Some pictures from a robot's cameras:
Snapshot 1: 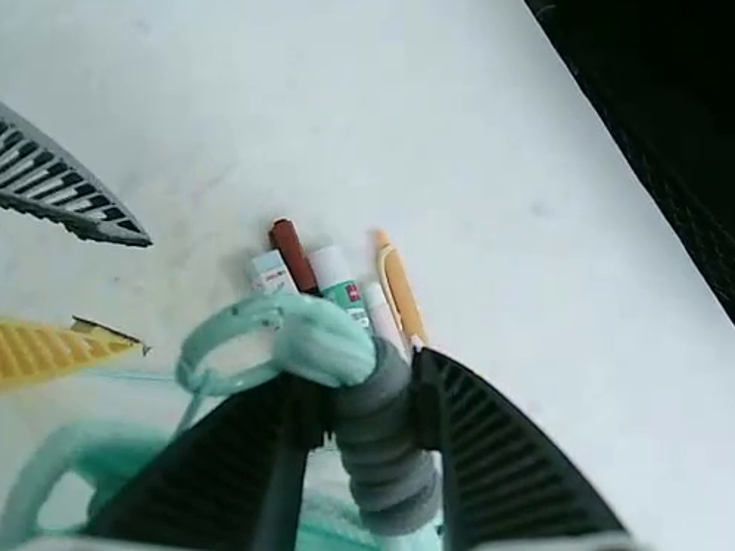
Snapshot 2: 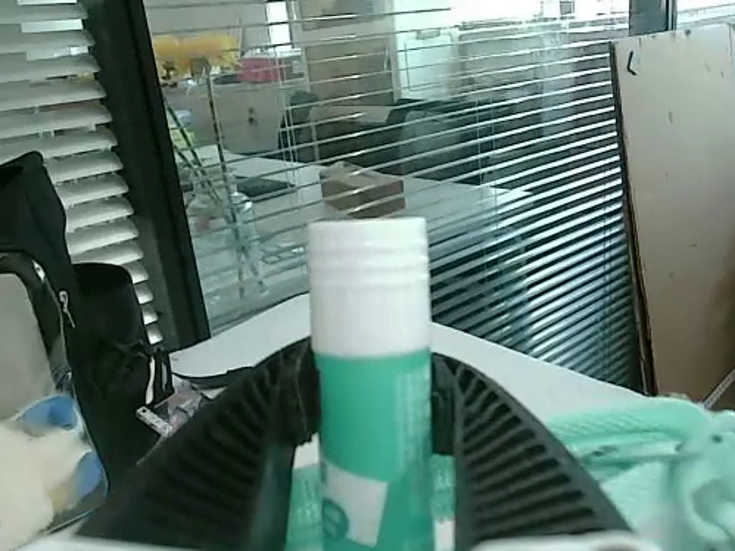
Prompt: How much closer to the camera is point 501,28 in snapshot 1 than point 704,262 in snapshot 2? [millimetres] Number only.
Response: 639

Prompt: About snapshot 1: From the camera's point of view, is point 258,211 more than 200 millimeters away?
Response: yes

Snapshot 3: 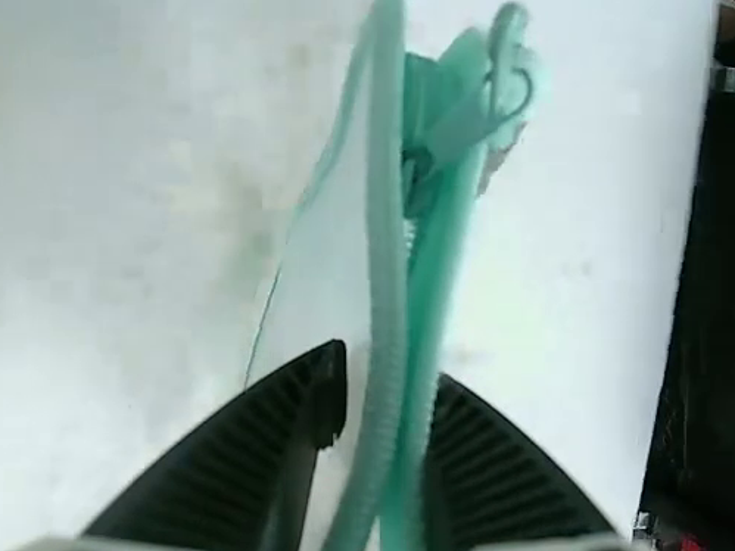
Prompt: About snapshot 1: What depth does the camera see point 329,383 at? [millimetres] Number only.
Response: 127

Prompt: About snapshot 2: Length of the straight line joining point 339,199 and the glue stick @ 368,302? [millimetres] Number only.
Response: 680

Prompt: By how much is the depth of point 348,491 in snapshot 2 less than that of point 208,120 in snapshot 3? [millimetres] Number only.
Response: 174

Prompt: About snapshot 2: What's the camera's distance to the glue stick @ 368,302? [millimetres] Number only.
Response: 122

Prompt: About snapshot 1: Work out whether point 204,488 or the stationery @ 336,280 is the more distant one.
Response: stationery @ 336,280

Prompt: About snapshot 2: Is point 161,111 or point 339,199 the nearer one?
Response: point 161,111

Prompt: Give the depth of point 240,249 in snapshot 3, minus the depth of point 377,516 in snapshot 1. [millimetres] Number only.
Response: 176

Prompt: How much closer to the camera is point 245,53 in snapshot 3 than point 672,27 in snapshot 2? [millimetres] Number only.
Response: 721

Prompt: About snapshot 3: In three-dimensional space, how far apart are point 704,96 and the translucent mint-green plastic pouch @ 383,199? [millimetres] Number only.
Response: 460

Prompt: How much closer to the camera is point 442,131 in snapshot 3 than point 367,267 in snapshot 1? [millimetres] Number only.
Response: 247

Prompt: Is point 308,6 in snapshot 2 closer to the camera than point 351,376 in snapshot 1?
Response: no

